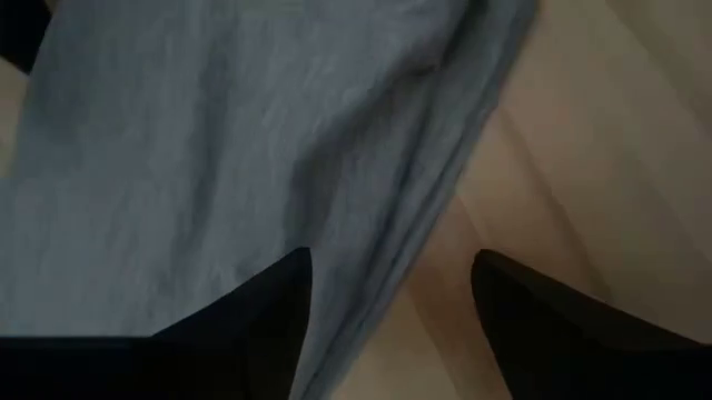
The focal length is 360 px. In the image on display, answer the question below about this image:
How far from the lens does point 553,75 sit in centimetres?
9.5

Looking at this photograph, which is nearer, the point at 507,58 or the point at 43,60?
the point at 507,58

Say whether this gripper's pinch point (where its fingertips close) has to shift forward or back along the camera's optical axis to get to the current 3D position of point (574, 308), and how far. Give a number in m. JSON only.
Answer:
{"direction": "back", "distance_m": 0.040}

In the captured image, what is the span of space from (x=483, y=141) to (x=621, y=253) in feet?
0.142

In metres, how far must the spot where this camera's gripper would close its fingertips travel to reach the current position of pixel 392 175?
0.027

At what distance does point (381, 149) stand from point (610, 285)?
70 millimetres

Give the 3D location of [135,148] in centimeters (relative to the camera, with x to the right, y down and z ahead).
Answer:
(-10.0, -2.4, 16.2)

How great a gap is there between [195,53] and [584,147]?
14.5cm

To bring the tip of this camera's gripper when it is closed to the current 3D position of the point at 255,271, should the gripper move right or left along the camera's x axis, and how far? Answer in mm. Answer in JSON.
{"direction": "left", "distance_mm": 47}

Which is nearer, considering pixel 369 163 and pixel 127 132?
pixel 369 163

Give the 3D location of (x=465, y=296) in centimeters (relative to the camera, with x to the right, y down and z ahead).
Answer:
(3.0, 2.6, 10.1)

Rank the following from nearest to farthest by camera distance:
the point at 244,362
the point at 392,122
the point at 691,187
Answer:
1. the point at 244,362
2. the point at 691,187
3. the point at 392,122

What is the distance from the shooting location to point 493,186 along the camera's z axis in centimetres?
9.9

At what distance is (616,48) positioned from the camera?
3.52 inches

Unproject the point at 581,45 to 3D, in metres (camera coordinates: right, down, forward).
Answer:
(0.058, -0.041, 0.093)

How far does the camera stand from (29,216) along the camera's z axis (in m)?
0.187

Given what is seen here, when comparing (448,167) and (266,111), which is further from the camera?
(266,111)

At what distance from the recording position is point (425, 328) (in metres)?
0.105

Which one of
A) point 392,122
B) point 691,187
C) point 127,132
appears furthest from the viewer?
point 127,132

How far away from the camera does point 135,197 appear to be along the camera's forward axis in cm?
16.0

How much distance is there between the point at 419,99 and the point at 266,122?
0.186 ft

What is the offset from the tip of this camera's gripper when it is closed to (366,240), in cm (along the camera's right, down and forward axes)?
(-0.8, -0.7, 0.4)

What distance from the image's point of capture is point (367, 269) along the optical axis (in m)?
0.112

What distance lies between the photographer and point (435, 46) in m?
0.105

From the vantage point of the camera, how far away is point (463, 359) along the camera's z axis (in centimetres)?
10.0

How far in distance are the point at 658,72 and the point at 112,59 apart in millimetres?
209

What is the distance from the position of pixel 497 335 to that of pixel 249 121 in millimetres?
109
